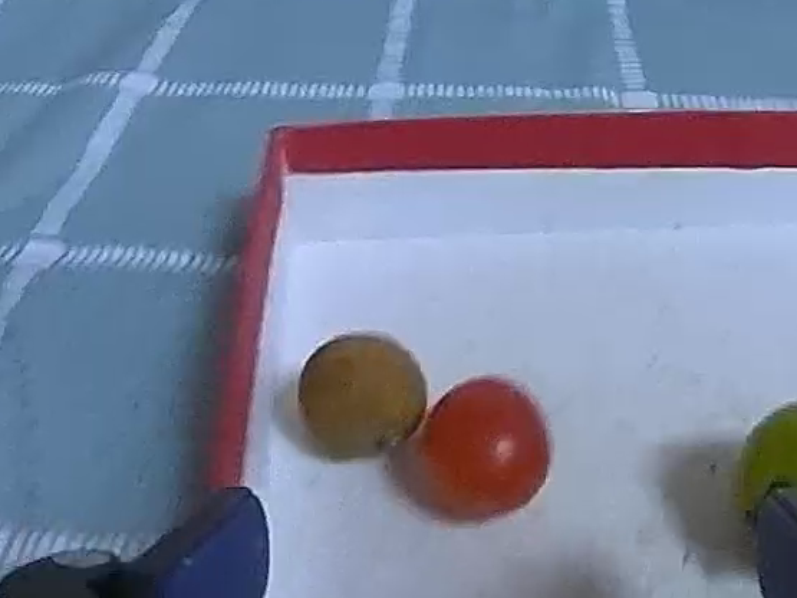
What horizontal direction, left or right, takes the red-walled tray at (691, 140) to the brown longan in this picture?
Answer:
Left
Do you think the brown longan is too wide for the gripper fingers if they open to 1 cm?
Answer:
Yes
With respect to the picture, does the brown longan head down or up to reach the red-walled tray at (691, 140)?
Answer:
Up
